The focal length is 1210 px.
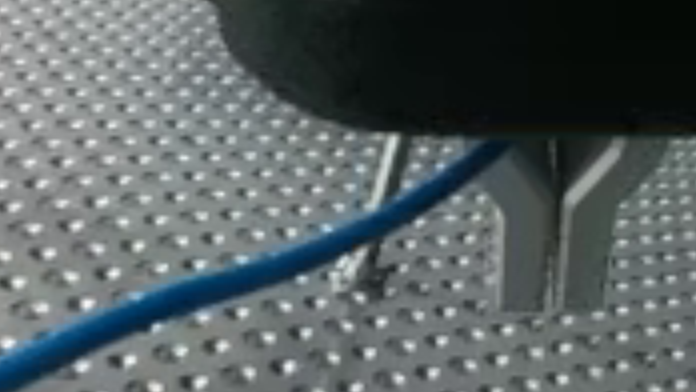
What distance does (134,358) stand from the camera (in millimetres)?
333

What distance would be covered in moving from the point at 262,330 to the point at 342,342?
2.4 cm

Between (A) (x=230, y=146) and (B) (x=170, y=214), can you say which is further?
(A) (x=230, y=146)

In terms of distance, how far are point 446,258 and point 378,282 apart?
0.038 meters

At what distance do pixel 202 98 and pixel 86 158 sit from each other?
0.087 m

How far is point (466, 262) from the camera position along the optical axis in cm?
43.3

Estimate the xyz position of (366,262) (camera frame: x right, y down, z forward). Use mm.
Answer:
(6, 22, 401)

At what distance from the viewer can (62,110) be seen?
466 mm

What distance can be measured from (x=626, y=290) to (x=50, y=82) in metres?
0.236

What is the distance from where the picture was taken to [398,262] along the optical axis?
41.9cm

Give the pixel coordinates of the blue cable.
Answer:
[94, 334]

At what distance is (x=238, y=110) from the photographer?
50.8 cm

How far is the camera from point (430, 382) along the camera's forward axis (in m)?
0.355

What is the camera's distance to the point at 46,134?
444 mm

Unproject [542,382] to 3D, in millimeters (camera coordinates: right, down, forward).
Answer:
(60, 57, 370)

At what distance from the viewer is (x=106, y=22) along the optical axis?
1.840 ft
